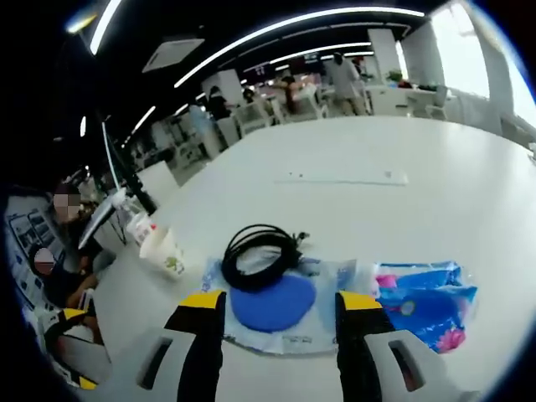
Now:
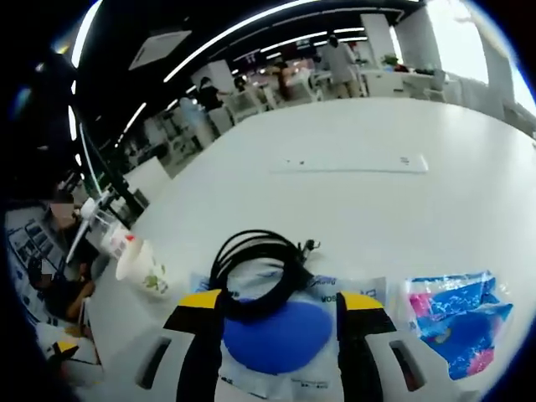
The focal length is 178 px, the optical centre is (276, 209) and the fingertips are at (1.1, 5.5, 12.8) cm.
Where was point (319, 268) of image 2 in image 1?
[310, 253]
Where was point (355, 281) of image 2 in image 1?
[333, 261]
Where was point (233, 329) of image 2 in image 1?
[238, 297]
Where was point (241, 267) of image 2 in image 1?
[248, 253]
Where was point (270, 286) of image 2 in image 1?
[268, 264]
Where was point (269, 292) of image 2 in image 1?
[267, 268]
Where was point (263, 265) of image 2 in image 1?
[266, 251]
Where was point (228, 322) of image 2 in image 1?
[235, 292]
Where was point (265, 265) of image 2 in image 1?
[267, 251]
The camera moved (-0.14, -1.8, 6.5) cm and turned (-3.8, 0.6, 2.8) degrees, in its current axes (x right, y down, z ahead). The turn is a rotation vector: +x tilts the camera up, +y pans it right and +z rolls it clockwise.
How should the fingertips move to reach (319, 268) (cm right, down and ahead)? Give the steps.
Match in image 1: (310, 253)
Lens distortion: small
Without the rotation = (310, 253) rotated by (3.8, -0.6, -2.8) degrees = (309, 239)
Disparity in y = 239 - 268 = -29 px
Pixels from centre = 239 - 209 = 30 px
Depth = (focal length * move down - pixels from centre * move ahead) / disparity = (178 * (-1.8) - 30 * 6.5) / (-29) = (-320.4 - 195) / (-29) = -515.4 / (-29) = 17.8 cm
Right of the camera: about 4.6 cm
Down from the camera: about 6.4 cm
From the fingertips = (right, down, depth) - fingertips = (4.6, 6.4, 17.8) - (1.1, 5.5, 12.8) = (3.5, 0.9, 5.0) cm
Would the fingertips close on that exact spot? no
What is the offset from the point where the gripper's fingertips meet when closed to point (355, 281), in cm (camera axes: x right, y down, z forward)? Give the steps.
Match in image 1: (333, 261)
Lens distortion: too large to triangulate
Depth by eye: about 14.3 cm
Right of the camera: about 7.3 cm
Down from the camera: about 6.7 cm
From the fingertips = (right, down, depth) - fingertips = (7.3, 6.7, 14.3) - (1.1, 5.5, 12.8) = (6.2, 1.2, 1.5) cm
Would the fingertips close on that exact spot? no
